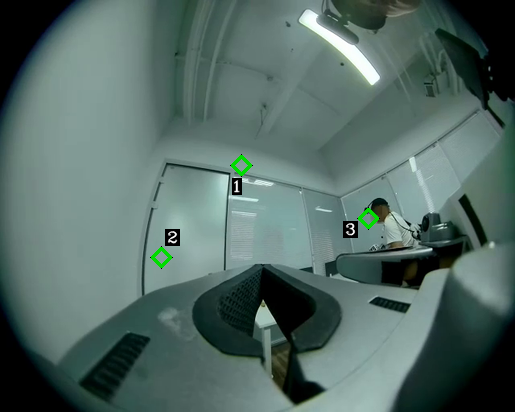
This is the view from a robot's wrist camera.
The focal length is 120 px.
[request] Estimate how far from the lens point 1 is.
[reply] 1.77 m from the camera.
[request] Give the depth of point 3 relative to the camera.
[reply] Approximately 1.98 m.
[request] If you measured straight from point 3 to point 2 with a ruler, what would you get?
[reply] approx 3.38 m
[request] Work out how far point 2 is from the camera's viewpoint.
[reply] 1.01 m.
